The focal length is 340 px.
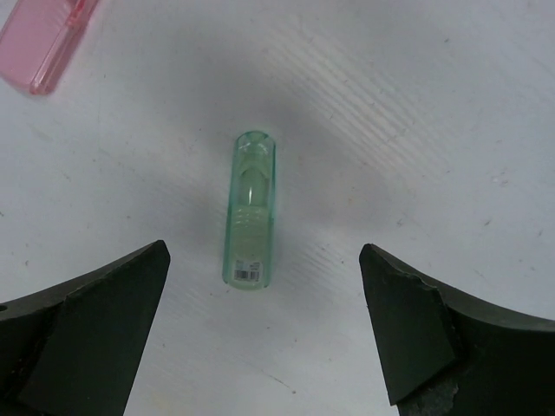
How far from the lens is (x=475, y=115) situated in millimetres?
168

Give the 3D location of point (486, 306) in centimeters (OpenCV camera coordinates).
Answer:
(5.1, 2.3, 8.3)

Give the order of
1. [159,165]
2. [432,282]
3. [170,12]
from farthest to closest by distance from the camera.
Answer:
[159,165] → [170,12] → [432,282]

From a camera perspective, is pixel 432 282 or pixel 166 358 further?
pixel 166 358

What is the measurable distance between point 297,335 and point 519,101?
0.175 m

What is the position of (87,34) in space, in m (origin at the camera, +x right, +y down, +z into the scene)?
(-0.092, -0.086, 0.161)

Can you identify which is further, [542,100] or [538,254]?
[538,254]

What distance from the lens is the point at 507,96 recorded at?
164 millimetres

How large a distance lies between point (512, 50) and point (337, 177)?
0.100 metres

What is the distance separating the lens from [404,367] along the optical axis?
10.0 cm

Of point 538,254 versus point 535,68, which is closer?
point 535,68

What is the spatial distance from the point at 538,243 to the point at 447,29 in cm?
12.6

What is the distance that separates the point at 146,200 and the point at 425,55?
160mm

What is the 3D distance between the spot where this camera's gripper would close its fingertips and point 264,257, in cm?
3.3

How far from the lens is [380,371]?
0.711ft

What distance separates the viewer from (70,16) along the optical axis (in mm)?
152

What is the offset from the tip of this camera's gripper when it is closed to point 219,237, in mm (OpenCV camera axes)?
(-26, -3, 42)

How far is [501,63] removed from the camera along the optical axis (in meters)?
0.160

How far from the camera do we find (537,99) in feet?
0.539

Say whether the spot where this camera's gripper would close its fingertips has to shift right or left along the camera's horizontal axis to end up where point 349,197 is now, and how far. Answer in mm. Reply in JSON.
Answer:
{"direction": "right", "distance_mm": 45}

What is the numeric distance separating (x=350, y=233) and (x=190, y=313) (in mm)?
108

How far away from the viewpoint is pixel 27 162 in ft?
0.595

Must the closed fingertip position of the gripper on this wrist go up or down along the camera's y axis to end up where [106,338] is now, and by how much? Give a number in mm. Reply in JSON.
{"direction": "down", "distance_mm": 20}

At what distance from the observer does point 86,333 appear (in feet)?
0.284

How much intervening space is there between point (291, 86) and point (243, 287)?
10.8cm

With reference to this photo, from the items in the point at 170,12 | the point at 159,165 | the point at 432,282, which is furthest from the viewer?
the point at 159,165

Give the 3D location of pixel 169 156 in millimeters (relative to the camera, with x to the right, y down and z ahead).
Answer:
(-57, -30, 178)
